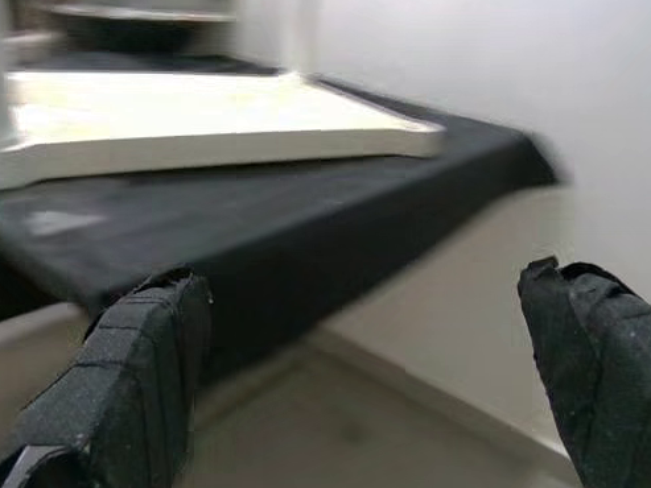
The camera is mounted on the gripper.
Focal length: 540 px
distance camera the spot at pixel 167,198
Give it in centimeters. Answer in JSON. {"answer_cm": 46.4}
distance camera the spot at pixel 116,457
Give it in centimeters. Answer in JSON. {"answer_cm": 6.5}
distance camera the spot at pixel 270,95
Give it in centimeters. Answer in JSON. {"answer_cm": 79.2}
distance camera the spot at pixel 275,81
Give it in centimeters. Answer in JSON. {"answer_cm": 88.3}
distance camera the spot at pixel 181,362
Give it in centimeters. Answer in JSON. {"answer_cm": 9.1}
distance camera the spot at pixel 56,269
Give it in centimeters. Answer in JSON. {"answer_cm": 33.8}
